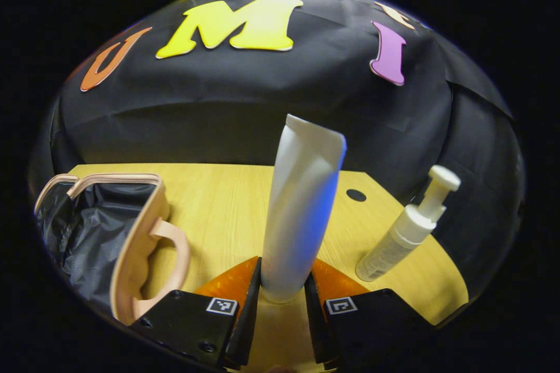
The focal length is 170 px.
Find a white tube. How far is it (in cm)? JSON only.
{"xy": [313, 145], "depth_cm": 6.3}
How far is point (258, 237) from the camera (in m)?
0.218
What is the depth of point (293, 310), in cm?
12.7
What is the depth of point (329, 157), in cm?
6.1
